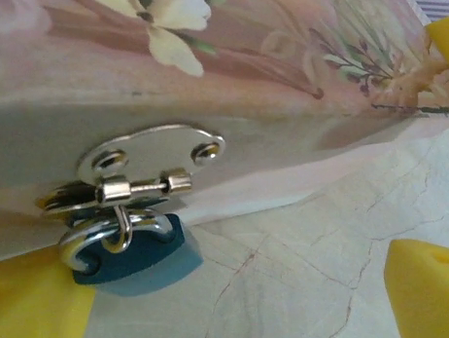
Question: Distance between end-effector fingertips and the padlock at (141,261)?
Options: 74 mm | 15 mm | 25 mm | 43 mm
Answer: 25 mm

